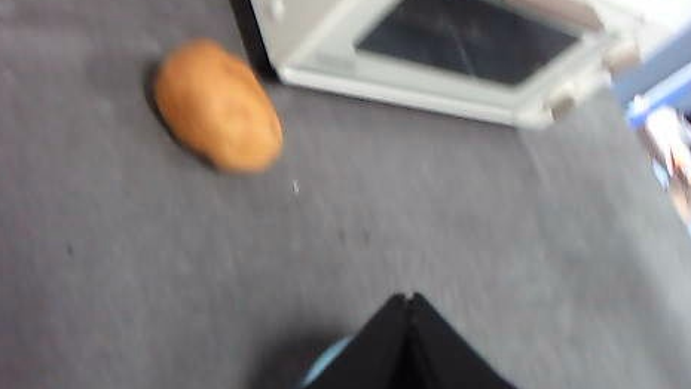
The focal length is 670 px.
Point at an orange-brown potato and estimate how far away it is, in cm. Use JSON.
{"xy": [214, 106], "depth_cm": 42.4}
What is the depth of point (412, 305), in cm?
12.4
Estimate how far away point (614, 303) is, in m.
0.72
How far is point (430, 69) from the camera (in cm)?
56.9
